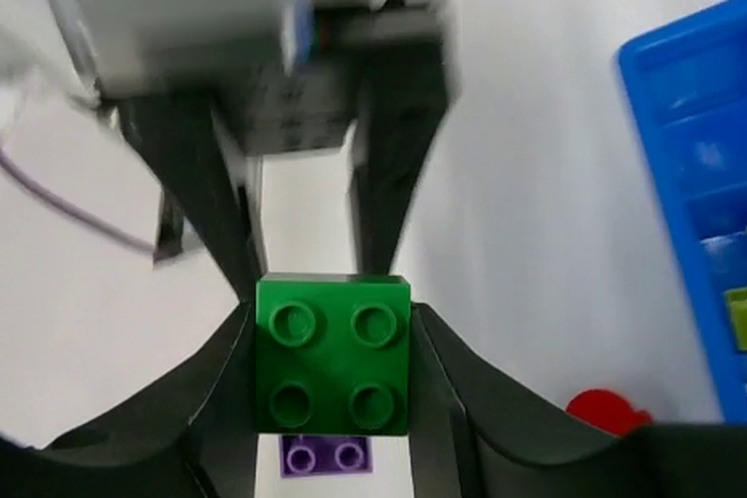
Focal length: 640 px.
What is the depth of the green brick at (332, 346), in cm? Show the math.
Real span ~ 3.2 cm
Edges: (332, 276), (332, 434)
Apparent span = 434 - 276 = 158 px
Distance from the camera = focal length * real span / apparent span = 640 * 3.2 / 158 = 13.0 cm
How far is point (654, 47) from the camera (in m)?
0.34
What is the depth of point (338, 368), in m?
0.13
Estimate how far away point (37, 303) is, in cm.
70.3
